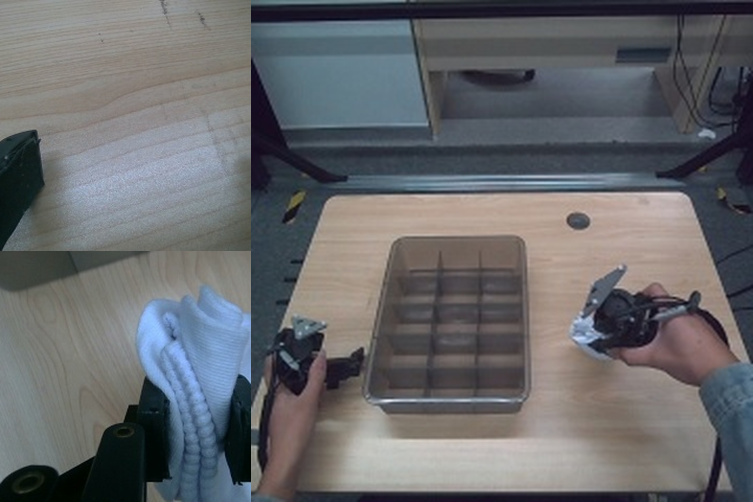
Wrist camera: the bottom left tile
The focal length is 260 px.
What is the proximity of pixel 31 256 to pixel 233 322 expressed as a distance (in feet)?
0.421

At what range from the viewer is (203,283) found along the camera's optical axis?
0.200 metres

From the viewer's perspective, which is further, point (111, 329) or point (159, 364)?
point (111, 329)

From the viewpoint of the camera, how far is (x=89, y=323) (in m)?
0.199

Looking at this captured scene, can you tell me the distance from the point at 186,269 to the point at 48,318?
114 mm

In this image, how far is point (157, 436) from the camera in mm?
79

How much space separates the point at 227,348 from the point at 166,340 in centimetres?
2.3

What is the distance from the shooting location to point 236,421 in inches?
3.08

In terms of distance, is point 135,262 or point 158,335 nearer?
point 158,335

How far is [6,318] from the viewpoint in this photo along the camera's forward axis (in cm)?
20.1

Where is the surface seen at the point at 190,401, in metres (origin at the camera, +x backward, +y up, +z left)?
(-0.087, -0.009, -0.023)

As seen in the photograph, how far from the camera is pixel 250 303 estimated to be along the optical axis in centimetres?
19.8

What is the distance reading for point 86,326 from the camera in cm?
19.9

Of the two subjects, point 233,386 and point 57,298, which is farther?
point 57,298

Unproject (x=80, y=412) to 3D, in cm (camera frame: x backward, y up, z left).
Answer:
(-19.5, -2.7, 3.1)

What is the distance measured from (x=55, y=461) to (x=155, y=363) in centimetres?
13.3

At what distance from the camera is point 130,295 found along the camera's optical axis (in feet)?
0.658

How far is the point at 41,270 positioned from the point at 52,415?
0.325ft

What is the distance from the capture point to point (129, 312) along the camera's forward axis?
200 mm

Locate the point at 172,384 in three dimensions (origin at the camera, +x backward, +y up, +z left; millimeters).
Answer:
(-90, -3, -17)
